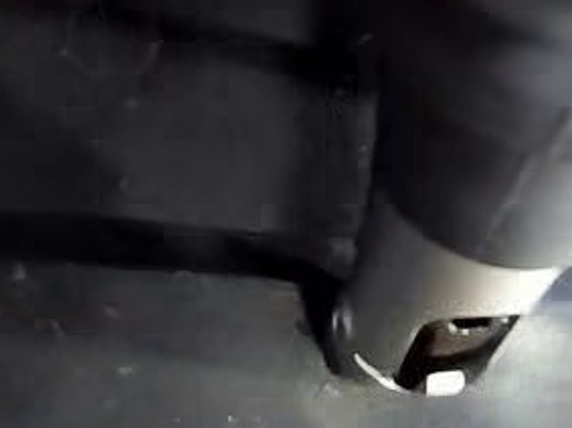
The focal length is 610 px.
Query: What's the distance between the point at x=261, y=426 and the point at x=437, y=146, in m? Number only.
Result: 0.065
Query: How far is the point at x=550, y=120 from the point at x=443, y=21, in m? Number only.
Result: 0.019
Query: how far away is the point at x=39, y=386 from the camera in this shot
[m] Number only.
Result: 0.133
